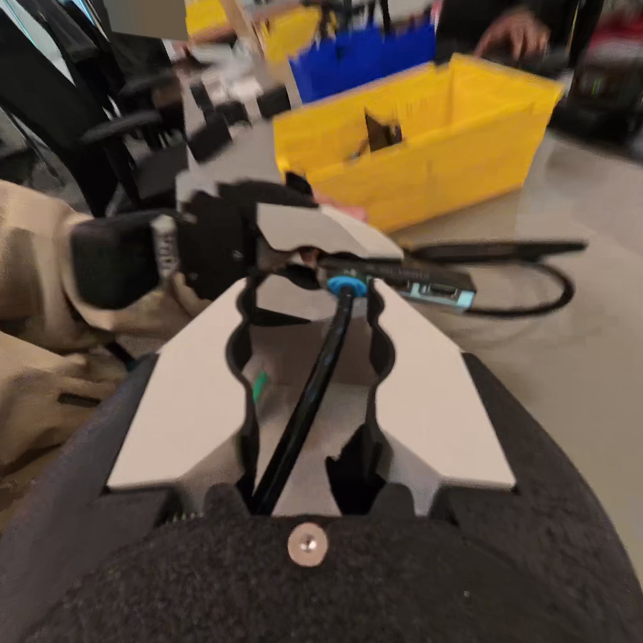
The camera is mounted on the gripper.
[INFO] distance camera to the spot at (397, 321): 4.1 inches
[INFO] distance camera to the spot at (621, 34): 74.0 inches
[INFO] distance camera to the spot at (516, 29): 25.4 inches
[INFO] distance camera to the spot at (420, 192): 15.2 inches
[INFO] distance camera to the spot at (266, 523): 2.1 inches
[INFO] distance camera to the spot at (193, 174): 27.5 inches
